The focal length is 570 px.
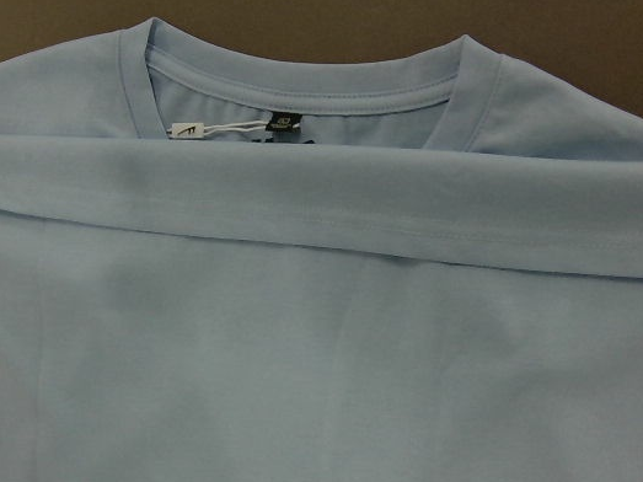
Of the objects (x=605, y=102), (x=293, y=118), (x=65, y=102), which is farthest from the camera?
(x=65, y=102)

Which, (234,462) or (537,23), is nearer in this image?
(537,23)

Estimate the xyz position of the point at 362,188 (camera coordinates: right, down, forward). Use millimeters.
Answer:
(19, -25, 277)

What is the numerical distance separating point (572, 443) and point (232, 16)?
262 mm

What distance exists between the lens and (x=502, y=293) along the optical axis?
26.8cm

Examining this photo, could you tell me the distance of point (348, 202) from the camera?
27.9 centimetres

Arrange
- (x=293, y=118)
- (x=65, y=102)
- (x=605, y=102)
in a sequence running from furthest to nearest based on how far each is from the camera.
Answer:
(x=65, y=102), (x=293, y=118), (x=605, y=102)

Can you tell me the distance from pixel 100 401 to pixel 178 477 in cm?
6.2

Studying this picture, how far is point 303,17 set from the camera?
0.932 feet

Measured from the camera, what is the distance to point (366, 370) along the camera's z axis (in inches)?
11.06

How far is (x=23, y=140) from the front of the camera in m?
0.320

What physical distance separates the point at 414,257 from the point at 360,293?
3.2 cm

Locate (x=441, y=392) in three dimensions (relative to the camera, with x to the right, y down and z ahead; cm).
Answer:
(5.8, 7.3, 27.4)

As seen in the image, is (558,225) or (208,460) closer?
(558,225)

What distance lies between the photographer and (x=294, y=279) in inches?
11.33

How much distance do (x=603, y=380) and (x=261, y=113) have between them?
20.4cm

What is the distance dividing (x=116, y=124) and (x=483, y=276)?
0.674ft

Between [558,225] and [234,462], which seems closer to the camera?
[558,225]

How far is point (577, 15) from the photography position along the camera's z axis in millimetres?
257

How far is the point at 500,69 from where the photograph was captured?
0.866 ft

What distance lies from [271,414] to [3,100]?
0.771 ft

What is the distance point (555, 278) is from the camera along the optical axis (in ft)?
0.864

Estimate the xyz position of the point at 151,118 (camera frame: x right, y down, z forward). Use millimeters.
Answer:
(-89, -64, 297)
